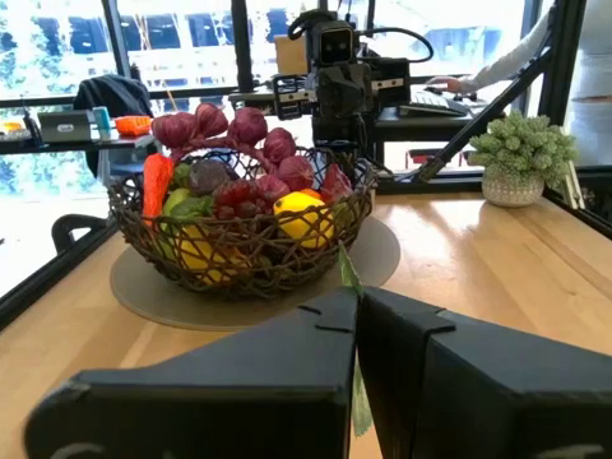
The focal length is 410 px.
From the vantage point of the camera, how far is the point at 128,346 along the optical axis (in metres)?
0.386

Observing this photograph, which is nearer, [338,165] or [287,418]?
[287,418]

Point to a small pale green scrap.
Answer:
[349,273]

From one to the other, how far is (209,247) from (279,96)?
24.6 cm

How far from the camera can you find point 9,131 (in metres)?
2.262

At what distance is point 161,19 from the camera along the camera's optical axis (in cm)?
318.8

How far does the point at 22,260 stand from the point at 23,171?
1192 millimetres

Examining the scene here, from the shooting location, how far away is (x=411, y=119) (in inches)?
45.05

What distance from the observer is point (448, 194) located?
29.77 inches

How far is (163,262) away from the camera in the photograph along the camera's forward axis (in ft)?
1.424

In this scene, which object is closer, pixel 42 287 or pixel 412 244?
pixel 42 287

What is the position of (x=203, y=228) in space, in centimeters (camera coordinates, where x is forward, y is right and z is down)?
(39.2, -9.6, -0.1)

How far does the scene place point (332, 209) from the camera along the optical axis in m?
0.409

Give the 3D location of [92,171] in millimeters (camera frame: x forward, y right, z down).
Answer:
(3161, -1614, -439)

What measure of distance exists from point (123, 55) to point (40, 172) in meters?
1.134

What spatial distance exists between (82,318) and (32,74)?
367.0cm

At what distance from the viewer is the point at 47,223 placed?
297.7 centimetres

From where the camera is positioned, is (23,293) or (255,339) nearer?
(255,339)
